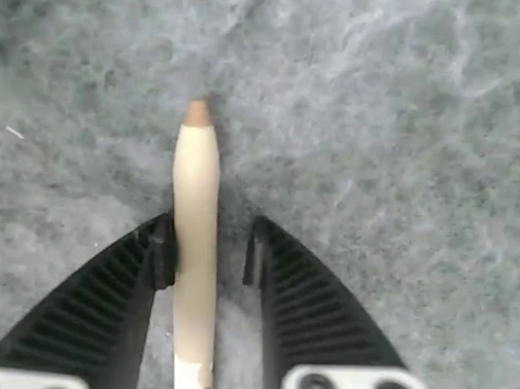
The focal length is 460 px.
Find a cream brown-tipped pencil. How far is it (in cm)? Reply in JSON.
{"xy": [196, 168], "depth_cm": 11.7}
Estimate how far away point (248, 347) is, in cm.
14.1
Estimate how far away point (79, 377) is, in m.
0.080
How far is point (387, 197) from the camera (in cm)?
12.6
